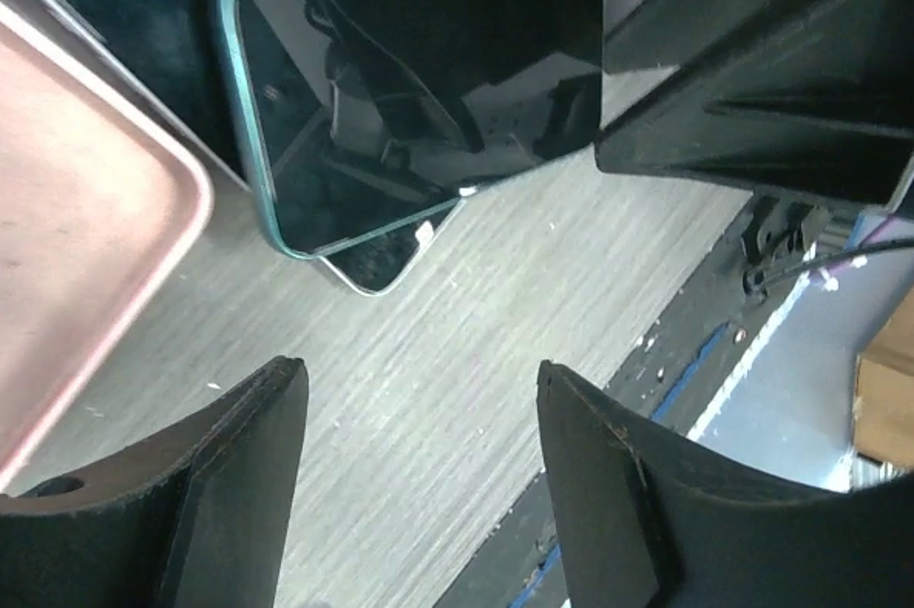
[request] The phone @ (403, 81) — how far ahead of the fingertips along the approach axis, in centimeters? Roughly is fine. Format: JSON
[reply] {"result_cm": 7}
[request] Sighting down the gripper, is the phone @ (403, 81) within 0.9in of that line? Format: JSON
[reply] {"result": false}
